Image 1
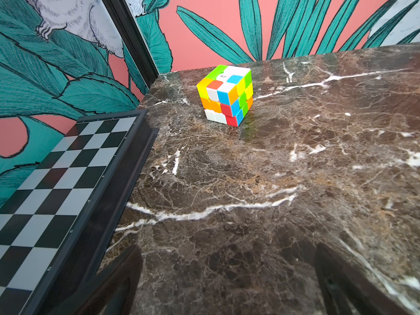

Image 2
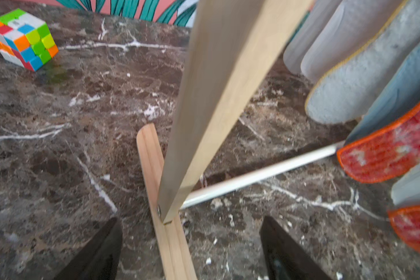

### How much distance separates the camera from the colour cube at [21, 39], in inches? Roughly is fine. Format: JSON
{"estimate_in": 11}

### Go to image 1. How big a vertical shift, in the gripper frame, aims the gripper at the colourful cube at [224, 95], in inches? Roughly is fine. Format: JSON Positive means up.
{"up_in": 2}

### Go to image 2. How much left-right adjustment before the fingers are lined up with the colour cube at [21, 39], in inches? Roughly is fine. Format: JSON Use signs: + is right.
{"right_in": -9}

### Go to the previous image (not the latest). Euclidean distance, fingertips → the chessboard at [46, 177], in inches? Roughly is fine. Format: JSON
{"estimate_in": 10}

